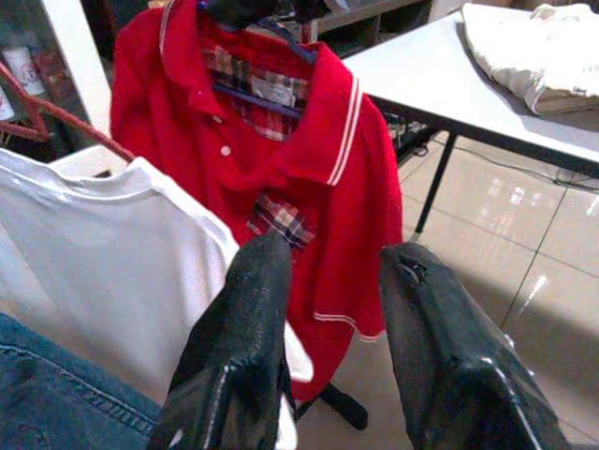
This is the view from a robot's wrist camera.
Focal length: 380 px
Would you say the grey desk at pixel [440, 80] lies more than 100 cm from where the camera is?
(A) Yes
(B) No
B
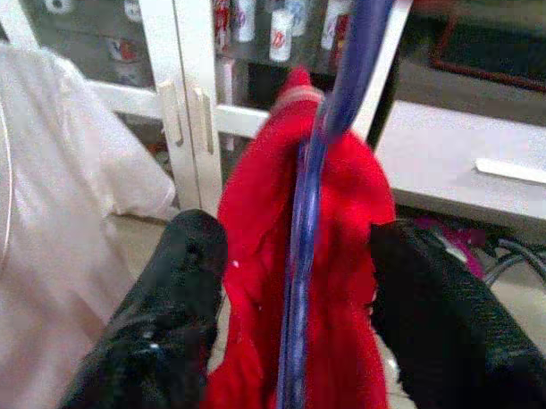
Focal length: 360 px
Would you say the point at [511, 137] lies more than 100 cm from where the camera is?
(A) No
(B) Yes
A
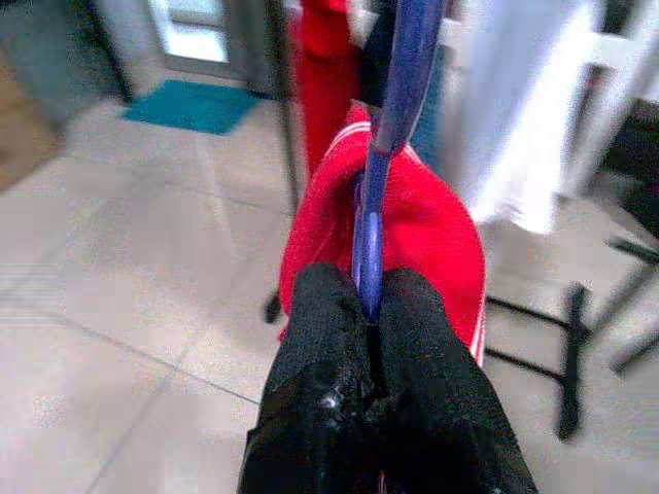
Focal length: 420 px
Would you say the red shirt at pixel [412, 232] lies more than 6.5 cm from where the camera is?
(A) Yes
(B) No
A
